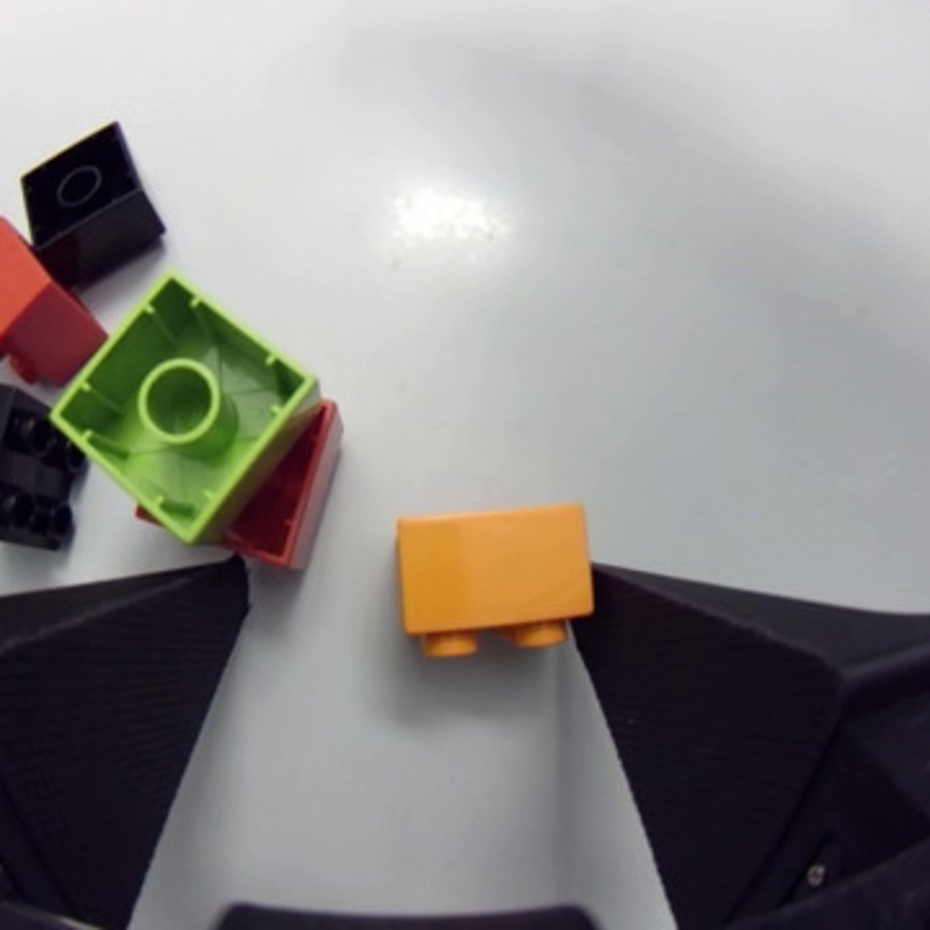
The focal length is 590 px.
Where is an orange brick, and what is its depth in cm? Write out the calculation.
Pixel: (494, 567)
Endpoints: (490, 513), (499, 629)
Apparent size = √((499 − 490)² + (629 − 513)²) = 116 px
Real size ≈ 1.9 cm
Distance = focal length × real size ÷ apparent size = 590 × 1.9 ÷ 116 = 9.7 cm
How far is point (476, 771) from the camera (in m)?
0.11
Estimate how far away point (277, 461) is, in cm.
10.2
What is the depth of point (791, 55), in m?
0.18
